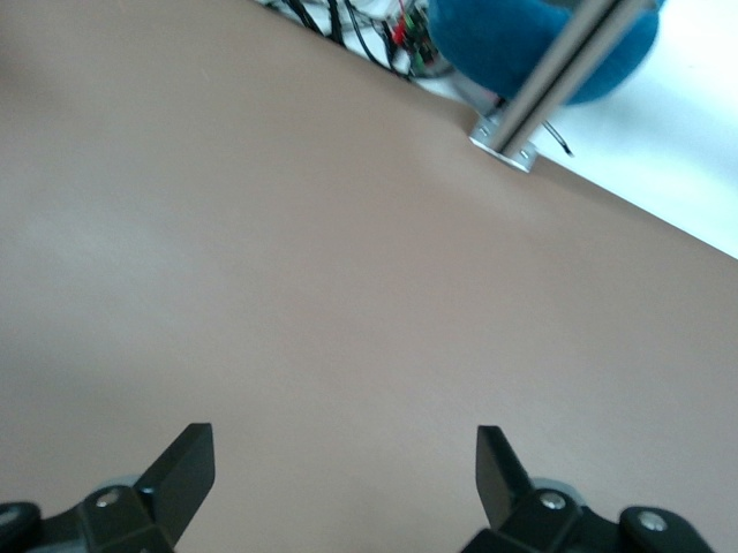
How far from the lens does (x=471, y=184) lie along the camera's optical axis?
0.545 m

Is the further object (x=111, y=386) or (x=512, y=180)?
(x=512, y=180)

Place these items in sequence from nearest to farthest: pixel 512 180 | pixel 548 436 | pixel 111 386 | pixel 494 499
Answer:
1. pixel 494 499
2. pixel 111 386
3. pixel 548 436
4. pixel 512 180

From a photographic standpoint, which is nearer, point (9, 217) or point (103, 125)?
point (9, 217)

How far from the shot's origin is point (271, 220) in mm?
497

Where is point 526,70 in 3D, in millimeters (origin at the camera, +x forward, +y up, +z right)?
(468, 223, 162)

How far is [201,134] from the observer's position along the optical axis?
511 millimetres

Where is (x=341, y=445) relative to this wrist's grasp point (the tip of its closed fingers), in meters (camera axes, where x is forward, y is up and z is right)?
(0.283, -0.102, -0.020)

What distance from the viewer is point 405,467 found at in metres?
0.450

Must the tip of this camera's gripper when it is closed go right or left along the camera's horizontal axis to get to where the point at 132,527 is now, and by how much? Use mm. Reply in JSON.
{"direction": "left", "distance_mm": 41}

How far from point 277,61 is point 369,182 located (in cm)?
19.6

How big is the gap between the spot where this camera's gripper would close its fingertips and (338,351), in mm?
307

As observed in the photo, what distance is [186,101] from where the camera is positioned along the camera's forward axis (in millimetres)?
519

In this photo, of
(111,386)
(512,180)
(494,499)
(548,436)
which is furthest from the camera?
(512,180)

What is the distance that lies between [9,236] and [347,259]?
0.346 meters

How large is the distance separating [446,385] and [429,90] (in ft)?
1.210

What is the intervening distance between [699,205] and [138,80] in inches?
28.35

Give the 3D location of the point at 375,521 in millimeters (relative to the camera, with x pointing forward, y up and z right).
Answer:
(433, -234, 3)

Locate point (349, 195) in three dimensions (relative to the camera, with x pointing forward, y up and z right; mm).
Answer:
(518, 100, -26)

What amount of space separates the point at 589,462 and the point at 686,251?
30.0 centimetres

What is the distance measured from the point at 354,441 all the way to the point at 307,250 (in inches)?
8.18

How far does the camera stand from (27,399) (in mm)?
416

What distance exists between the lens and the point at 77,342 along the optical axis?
0.435 metres

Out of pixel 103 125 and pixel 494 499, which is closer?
pixel 494 499

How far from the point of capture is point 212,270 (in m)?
0.473

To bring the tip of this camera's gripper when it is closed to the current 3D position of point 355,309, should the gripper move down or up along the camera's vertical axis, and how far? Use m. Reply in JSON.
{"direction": "up", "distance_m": 0.032}

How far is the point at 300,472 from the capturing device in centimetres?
43.5
